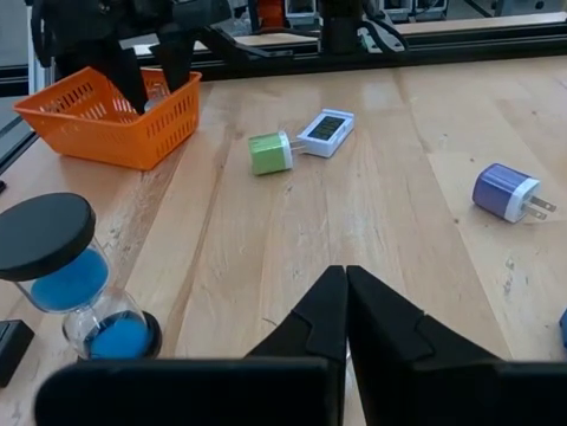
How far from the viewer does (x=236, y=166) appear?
36.4cm

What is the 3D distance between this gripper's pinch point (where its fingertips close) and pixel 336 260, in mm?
156

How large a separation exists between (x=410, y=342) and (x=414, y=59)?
1.670ft

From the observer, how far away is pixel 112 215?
0.33 m

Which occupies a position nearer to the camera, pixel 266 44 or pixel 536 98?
pixel 536 98

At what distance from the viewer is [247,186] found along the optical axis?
0.34 m

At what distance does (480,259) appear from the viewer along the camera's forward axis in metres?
0.25

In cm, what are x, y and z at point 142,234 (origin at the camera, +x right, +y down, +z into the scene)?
(-10.9, 1.7, 30.6)

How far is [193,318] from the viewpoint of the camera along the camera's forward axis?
0.24 m

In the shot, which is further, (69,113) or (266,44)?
(266,44)

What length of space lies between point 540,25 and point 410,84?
239 mm

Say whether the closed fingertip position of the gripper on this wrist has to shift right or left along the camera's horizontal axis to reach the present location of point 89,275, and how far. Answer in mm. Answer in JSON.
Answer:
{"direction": "left", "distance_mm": 104}

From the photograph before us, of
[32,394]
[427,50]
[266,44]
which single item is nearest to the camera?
[32,394]

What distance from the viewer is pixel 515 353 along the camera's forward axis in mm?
197

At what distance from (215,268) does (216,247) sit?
20 millimetres

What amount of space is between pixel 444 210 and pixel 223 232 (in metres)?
0.17

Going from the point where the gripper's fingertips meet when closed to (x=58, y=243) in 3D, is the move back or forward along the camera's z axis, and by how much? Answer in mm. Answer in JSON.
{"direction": "forward", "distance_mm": 50}

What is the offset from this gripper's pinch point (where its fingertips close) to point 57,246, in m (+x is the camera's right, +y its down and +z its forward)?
(-0.107, -0.006, 0.049)

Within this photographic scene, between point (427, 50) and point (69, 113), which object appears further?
point (427, 50)

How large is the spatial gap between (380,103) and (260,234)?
235 millimetres

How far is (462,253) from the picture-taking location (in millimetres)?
253

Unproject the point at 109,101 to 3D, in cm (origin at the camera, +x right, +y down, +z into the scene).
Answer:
(-20.5, -13.2, 46.5)

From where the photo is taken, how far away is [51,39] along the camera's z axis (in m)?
0.34

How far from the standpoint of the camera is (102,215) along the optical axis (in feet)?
1.08

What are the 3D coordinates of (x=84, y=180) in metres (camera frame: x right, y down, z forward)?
(-0.188, -0.031, 0.374)

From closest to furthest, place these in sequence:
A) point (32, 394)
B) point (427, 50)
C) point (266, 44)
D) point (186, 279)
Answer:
1. point (32, 394)
2. point (186, 279)
3. point (427, 50)
4. point (266, 44)

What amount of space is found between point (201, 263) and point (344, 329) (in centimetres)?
21.9
